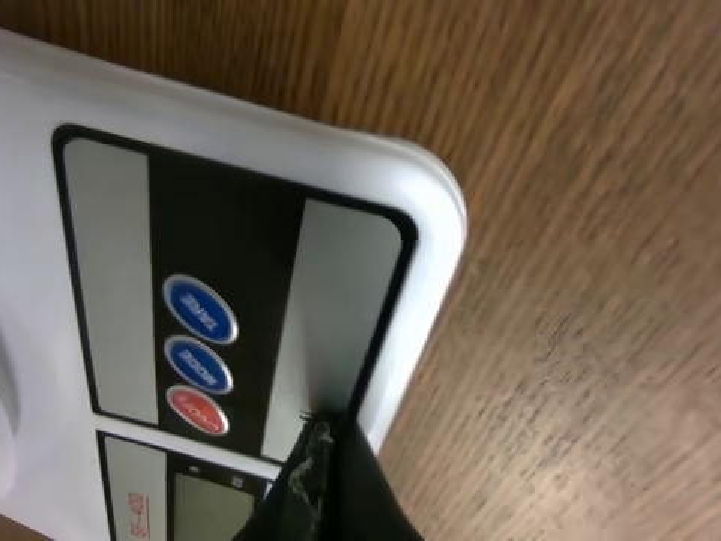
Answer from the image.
(1) Check the distance from my fingertips to the white scale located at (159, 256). In centimeters, please. A rough figure will do. Leave out the unit.
Solution: 5
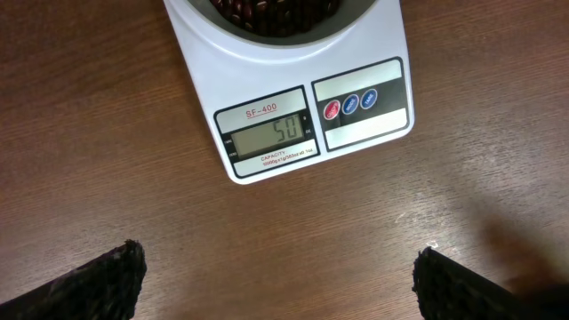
(2) Check the distance from my fingertips to the scale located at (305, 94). In centimeters, please. A rough figure will do. Leave out the unit.
Solution: 14
